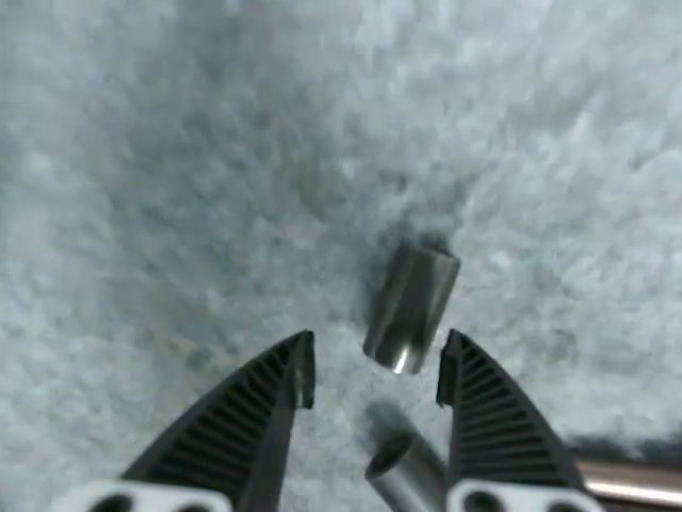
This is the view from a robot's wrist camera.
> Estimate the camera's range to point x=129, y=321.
approx. 161 mm
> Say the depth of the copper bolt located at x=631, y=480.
approx. 130 mm
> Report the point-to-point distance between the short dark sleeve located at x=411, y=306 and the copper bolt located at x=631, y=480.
approx. 75 mm
